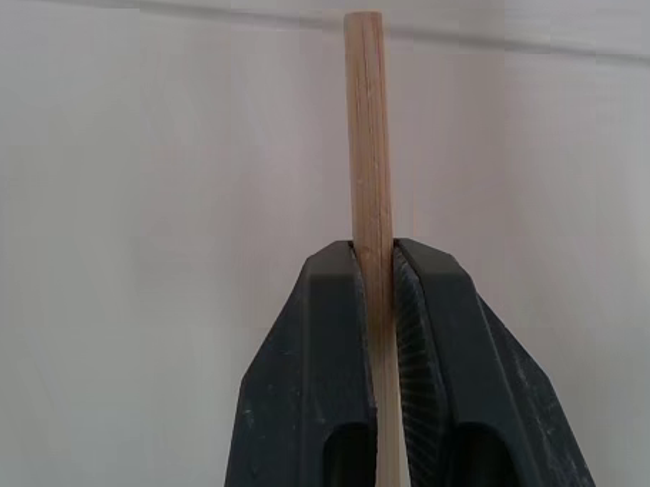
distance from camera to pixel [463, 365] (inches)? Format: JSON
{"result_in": 2.6}
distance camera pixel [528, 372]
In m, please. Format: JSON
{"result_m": 0.068}
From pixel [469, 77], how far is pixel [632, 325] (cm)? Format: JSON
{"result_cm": 7.6}
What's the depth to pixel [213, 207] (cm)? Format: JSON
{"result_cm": 13.3}
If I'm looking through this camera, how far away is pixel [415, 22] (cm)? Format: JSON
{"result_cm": 14.7}
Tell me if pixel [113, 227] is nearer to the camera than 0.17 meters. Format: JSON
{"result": true}
